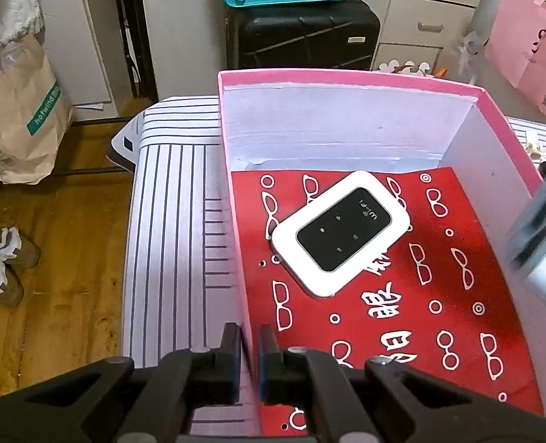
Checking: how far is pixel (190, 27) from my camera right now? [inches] I'd estimate 36.2 in.
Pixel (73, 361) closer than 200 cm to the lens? Yep
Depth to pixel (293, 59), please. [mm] The depth is 831 mm.
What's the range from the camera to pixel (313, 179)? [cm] Around 28.9 cm.
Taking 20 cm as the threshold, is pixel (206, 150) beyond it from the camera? Yep
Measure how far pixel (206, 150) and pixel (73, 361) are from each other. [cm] About 76.6 cm, straight-line.
